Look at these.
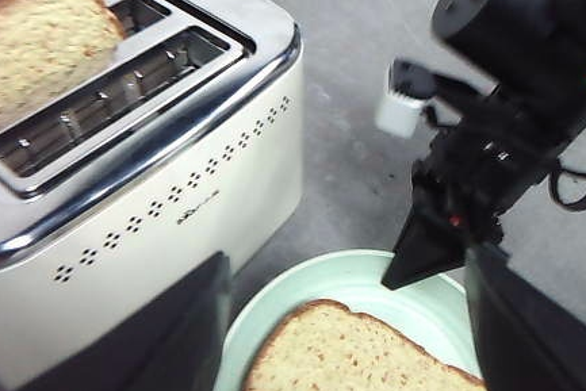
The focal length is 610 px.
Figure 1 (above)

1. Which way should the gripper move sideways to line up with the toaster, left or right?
left
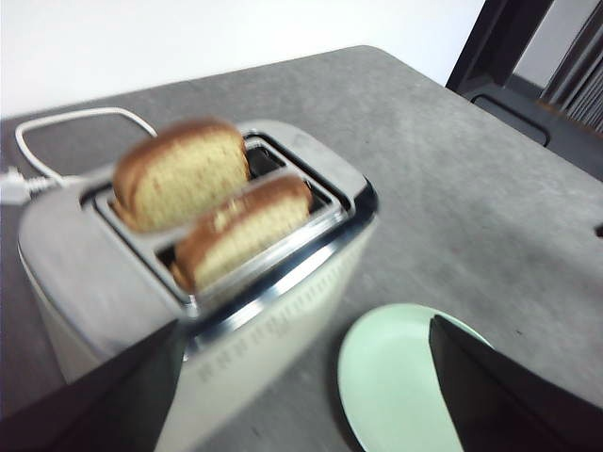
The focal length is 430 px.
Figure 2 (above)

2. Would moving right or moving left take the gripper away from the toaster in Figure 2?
right
